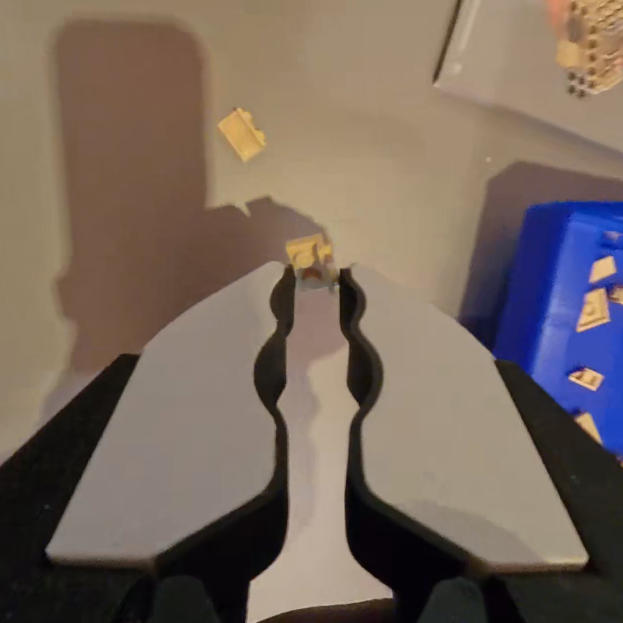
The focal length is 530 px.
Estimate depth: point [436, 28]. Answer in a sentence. From where the picture was taken, point [436, 28] is about 7.8 inches away.
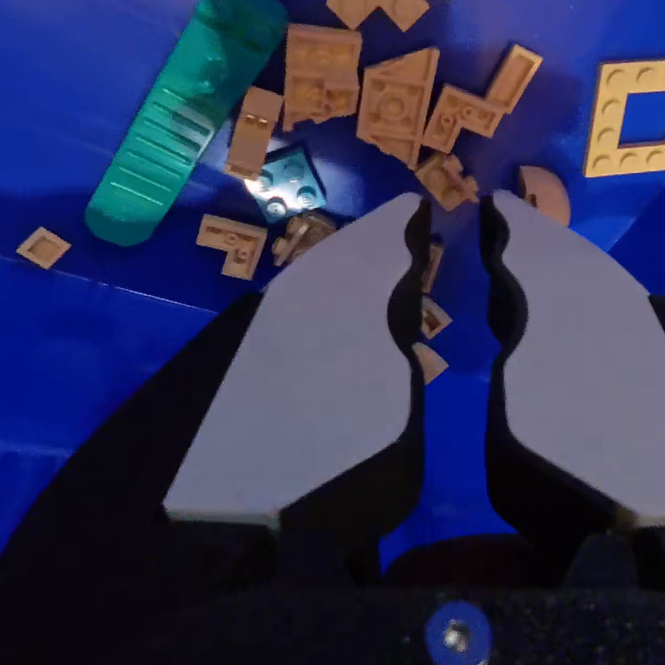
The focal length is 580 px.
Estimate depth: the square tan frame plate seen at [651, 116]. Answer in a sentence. From where the picture was taken, the square tan frame plate seen at [651, 116] is about 5.3 inches away.
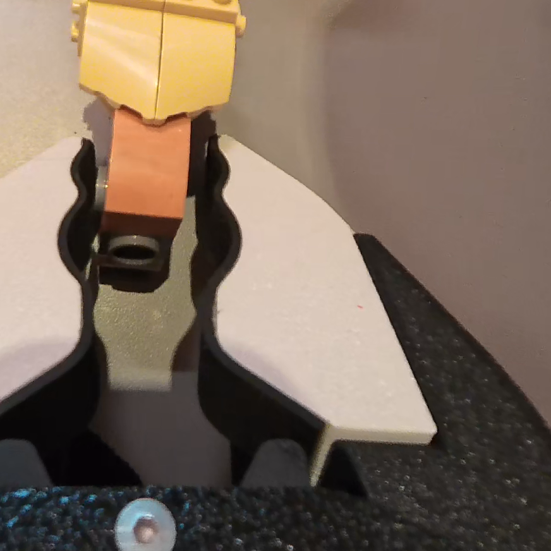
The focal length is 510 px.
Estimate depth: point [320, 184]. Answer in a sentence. From where the picture was taken, point [320, 184] is about 6.4 inches away.
